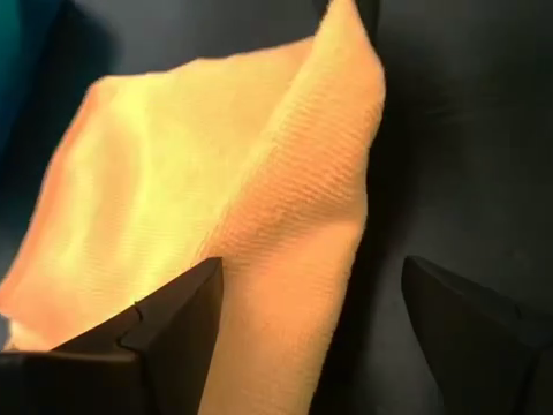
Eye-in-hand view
Input: Compute the depth of pixel (266, 25) in camera coordinates. [centimetres] Reply in plain English.
Output: The estimated depth of pixel (266, 25) from the camera is 21.6 centimeters.
Input: whats closer to the camera pixel (273, 17) or pixel (189, 389)
Reply in plain English.
Output: Checking pixel (273, 17) against pixel (189, 389), the one with less depth is pixel (189, 389).
Input: Where along the depth axis is pixel (309, 271), counting from the camera? [centimetres] Reply in plain English.
Output: The distance between the lens and pixel (309, 271) is 12.0 centimeters.
Input: depth of pixel (80, 391)
[centimetres] Reply in plain English.
Output: Pixel (80, 391) lies at roughly 4.2 centimeters from the camera.
Input: How far back from the lens is pixel (460, 131)? [centimetres] Reply in plain English.
Output: The distance from the camera to pixel (460, 131) comes out to 14.4 centimeters.
